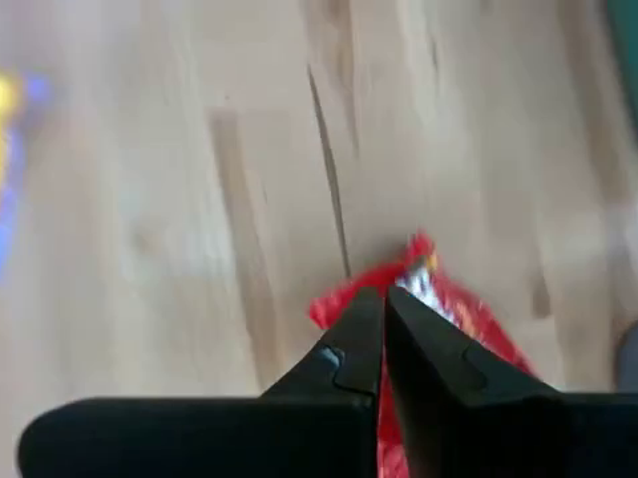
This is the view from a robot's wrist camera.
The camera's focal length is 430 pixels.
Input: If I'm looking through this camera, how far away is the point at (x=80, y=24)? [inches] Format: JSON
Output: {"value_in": 6.9}
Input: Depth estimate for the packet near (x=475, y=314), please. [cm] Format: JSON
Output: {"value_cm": 17.7}
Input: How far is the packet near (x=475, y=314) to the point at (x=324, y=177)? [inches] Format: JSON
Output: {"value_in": 3.3}
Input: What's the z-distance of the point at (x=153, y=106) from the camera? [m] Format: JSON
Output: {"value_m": 0.177}
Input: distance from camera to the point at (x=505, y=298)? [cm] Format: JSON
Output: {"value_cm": 18.3}
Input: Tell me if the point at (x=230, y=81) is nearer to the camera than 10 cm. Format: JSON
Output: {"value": false}
